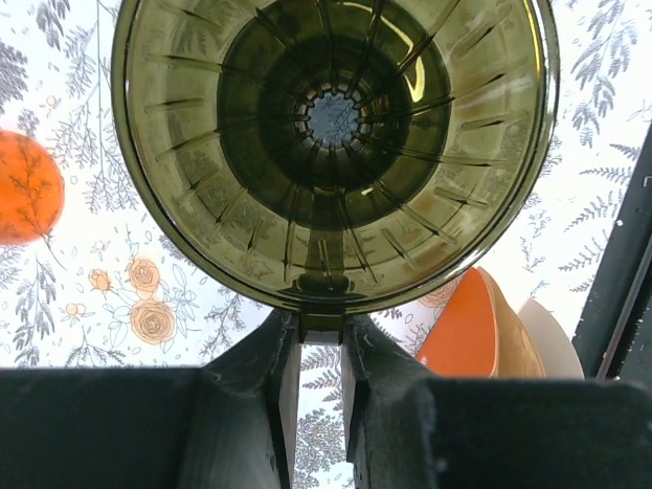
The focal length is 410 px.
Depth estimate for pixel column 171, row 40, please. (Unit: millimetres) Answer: around 101 millimetres
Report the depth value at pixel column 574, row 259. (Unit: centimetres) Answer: around 30.8 centimetres
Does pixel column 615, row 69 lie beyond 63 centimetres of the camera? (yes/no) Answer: no
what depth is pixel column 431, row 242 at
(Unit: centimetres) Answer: around 12.5 centimetres
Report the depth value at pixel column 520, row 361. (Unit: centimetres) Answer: around 25.3 centimetres
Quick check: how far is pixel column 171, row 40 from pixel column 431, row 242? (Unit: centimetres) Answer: around 9.0 centimetres
